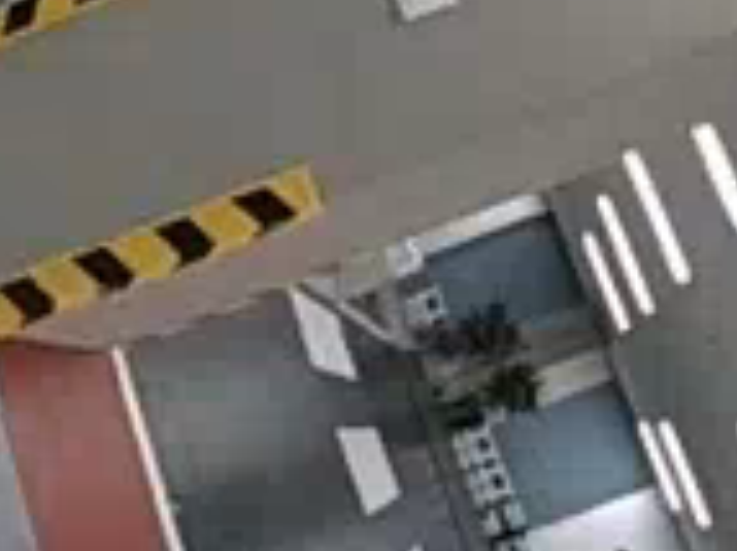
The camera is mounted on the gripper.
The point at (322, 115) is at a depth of 237 cm.
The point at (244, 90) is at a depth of 241 cm.
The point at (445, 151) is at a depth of 235 cm.
